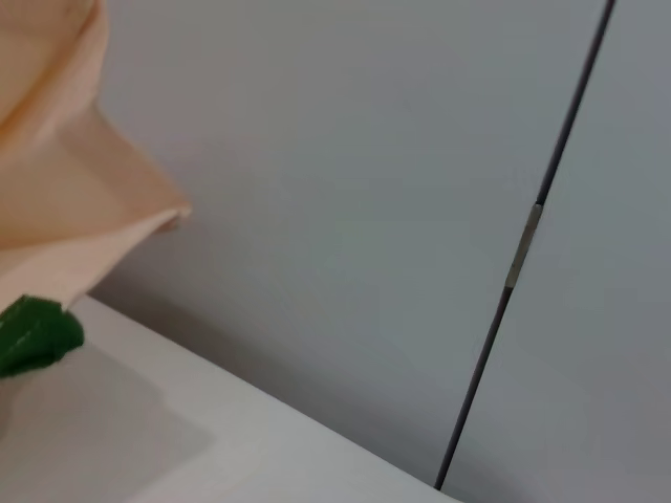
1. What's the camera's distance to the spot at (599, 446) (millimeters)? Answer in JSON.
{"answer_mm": 314}
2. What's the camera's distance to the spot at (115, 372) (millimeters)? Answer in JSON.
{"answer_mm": 356}
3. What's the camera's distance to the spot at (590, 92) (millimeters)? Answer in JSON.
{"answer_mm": 283}
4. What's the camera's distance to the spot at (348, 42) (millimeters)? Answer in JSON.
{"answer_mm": 334}
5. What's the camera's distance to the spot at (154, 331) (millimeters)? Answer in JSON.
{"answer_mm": 446}
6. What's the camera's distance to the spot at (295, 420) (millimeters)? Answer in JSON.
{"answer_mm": 355}
